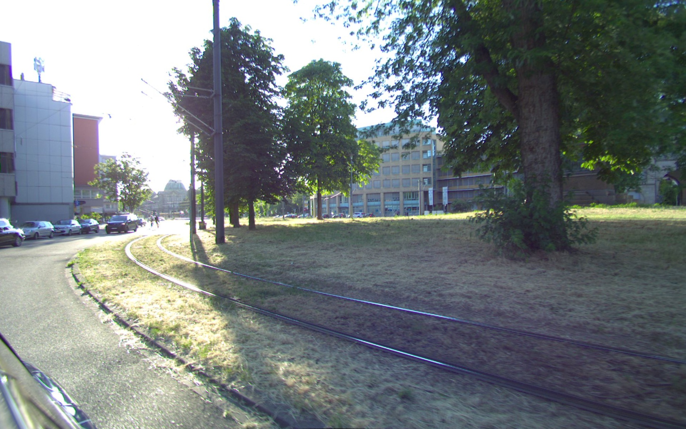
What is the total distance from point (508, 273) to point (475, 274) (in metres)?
0.61

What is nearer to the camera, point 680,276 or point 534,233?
point 680,276

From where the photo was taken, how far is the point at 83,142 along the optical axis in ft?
244

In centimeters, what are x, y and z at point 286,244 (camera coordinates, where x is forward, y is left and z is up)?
(1442, 208, -122)

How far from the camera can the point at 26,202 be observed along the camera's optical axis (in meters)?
44.6

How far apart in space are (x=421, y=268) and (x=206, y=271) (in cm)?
588

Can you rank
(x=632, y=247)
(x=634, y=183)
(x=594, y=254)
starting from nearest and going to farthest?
(x=594, y=254) → (x=634, y=183) → (x=632, y=247)

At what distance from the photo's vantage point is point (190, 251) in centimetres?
1560

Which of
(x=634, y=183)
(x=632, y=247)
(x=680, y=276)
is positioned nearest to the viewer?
(x=680, y=276)

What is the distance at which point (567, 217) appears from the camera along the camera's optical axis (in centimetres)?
721

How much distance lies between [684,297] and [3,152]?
4504 centimetres

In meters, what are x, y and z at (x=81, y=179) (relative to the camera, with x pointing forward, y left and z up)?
(74.01, 53.24, 6.88)

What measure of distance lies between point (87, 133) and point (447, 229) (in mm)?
84104

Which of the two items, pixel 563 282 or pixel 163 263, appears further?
pixel 163 263

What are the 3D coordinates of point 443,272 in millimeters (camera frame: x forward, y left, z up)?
(7301, -2178, -1175)

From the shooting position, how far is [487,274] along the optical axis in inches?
273

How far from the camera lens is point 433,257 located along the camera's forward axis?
930cm

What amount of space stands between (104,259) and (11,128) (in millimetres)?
38761

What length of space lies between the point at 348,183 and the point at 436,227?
1702 centimetres

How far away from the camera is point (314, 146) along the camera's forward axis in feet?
78.3

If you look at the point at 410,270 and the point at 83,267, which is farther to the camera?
the point at 83,267

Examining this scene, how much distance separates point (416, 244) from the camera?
11644mm

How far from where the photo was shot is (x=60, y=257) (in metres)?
15.0
